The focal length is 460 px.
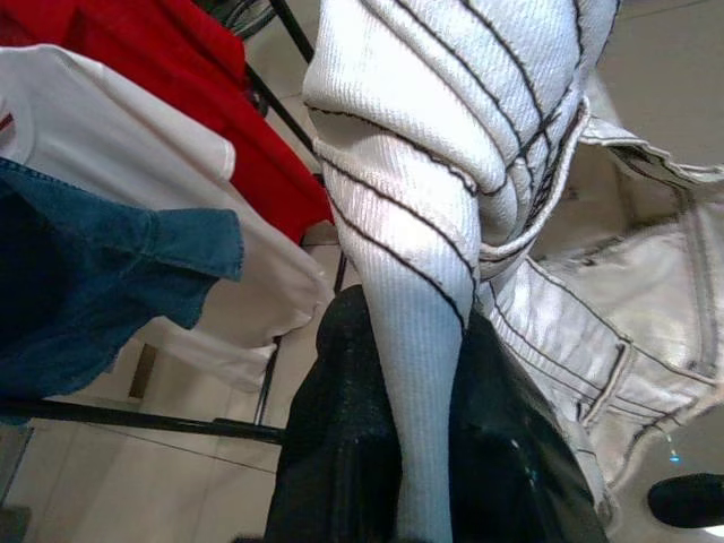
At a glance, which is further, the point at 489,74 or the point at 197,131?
the point at 197,131

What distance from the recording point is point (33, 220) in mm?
458

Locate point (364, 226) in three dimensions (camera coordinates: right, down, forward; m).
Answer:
(0.000, -0.006, 0.062)

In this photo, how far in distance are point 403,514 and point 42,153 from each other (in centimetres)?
60.7

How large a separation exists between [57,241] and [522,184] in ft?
1.78

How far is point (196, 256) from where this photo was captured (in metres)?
0.56

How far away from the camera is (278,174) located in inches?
31.63

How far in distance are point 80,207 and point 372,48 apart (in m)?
0.50

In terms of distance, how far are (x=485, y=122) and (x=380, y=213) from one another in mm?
21

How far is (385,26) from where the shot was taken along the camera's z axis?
0.06 m

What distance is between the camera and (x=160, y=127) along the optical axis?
0.56m

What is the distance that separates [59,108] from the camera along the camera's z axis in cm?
49.7

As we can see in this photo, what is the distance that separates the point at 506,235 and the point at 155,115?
0.57 m

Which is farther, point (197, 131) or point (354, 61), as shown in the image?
point (197, 131)

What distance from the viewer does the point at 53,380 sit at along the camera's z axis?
0.59m

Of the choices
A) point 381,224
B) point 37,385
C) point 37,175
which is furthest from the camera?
point 37,385

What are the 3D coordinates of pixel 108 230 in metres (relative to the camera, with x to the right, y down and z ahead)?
(-0.274, -0.044, 0.486)

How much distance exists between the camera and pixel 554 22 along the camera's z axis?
2.58 inches

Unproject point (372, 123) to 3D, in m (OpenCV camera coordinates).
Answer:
(0.001, -0.021, 0.064)

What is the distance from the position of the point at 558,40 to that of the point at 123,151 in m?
0.60

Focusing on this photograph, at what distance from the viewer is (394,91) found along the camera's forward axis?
0.204 feet

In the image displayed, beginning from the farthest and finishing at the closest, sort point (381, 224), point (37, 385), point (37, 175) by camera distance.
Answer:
1. point (37, 385)
2. point (37, 175)
3. point (381, 224)

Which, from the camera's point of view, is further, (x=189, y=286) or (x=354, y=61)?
(x=189, y=286)
